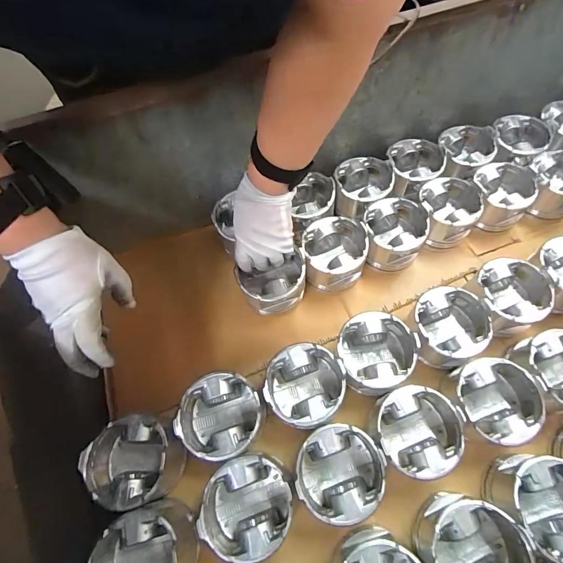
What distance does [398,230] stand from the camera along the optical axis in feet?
1.95

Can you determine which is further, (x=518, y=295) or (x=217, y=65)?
(x=518, y=295)

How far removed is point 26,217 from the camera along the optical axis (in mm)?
329

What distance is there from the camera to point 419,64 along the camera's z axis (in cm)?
50.6

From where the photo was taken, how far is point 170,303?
0.58 m

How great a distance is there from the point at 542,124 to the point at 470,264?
1.016ft

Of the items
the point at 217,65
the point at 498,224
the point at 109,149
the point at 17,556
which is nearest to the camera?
the point at 17,556

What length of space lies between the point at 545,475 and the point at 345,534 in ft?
0.81

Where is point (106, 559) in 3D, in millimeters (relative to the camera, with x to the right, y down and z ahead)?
(-202, 321, 421)

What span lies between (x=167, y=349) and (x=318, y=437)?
285 mm

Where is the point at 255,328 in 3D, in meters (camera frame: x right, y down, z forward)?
(-0.043, 0.077, 0.578)

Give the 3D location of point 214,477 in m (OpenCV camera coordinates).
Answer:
(-0.075, 0.224, 0.408)

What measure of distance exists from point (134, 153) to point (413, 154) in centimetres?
48.3

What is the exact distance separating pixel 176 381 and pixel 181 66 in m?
0.44

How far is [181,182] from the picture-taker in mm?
538

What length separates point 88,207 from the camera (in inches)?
19.54

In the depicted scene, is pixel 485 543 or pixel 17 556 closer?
pixel 17 556

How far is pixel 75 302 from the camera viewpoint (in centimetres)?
35.9

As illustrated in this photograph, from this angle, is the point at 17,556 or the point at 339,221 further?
the point at 339,221

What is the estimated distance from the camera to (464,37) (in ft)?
1.61

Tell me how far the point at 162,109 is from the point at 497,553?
0.66 m

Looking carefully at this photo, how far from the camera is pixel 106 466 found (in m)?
0.47

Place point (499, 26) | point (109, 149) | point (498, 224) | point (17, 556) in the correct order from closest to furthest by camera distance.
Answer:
point (17, 556)
point (109, 149)
point (499, 26)
point (498, 224)
